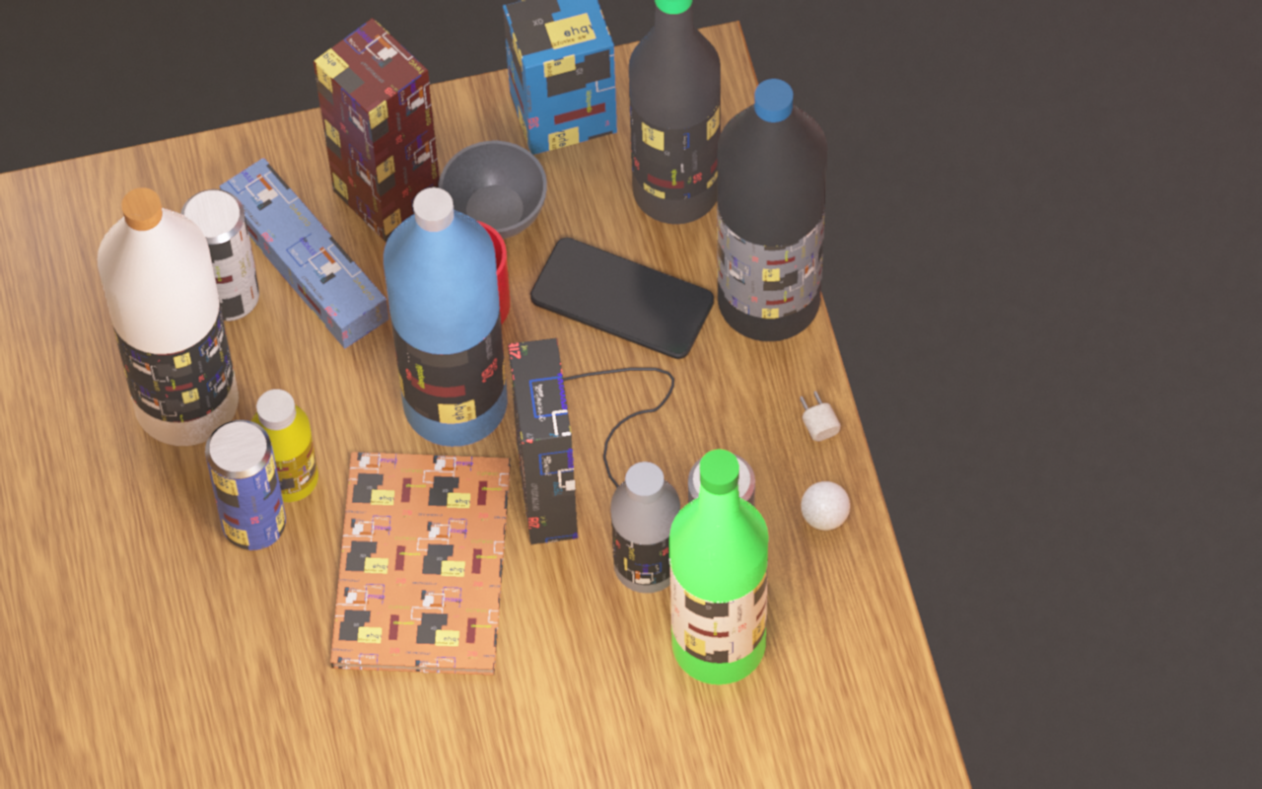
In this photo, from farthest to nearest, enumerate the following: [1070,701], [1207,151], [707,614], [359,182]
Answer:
[1207,151], [1070,701], [359,182], [707,614]

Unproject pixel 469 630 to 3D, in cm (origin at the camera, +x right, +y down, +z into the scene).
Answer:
(-13.0, 19.1, 331.8)

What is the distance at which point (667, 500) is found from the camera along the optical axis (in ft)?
10.666

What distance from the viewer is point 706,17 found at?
4683mm

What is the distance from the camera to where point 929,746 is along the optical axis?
128.90 inches

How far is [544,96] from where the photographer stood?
3478 mm

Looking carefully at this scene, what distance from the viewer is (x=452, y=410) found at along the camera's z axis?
336.0 cm

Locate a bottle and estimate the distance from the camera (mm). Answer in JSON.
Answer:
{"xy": [643, 529], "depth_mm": 3252}

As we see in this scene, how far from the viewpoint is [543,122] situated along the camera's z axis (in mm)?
3513

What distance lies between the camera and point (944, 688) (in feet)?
14.000

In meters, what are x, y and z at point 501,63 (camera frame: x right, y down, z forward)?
(-0.147, -0.376, 4.657)

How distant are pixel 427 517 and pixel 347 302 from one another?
205 mm

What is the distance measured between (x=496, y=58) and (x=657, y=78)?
1336 millimetres

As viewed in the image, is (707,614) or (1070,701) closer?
(707,614)

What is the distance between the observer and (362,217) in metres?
3.519

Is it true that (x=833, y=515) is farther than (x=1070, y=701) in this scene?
No

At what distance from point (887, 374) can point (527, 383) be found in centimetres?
126.6

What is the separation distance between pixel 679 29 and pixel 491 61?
1376mm
